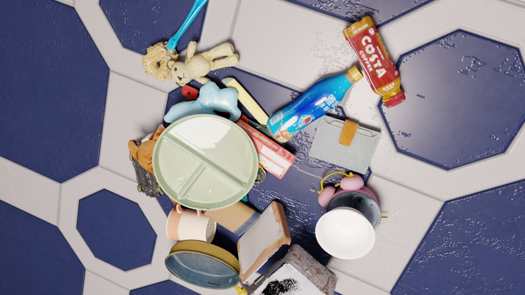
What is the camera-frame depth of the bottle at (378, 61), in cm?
71.7
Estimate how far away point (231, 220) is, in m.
0.908
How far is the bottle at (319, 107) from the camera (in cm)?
77.4
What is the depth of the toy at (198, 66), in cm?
81.2
